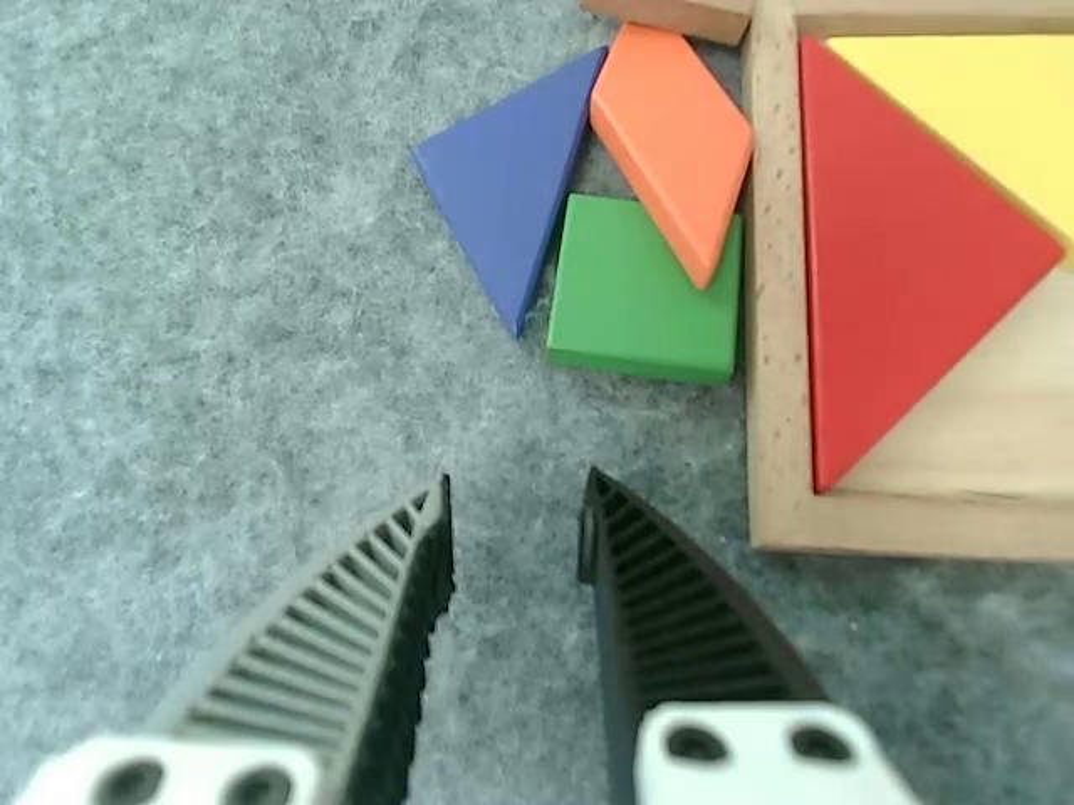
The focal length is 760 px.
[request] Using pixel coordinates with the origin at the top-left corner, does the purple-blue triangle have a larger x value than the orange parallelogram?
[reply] No.
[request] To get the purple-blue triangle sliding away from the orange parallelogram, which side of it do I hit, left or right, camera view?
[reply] Right.
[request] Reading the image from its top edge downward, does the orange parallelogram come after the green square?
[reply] No.
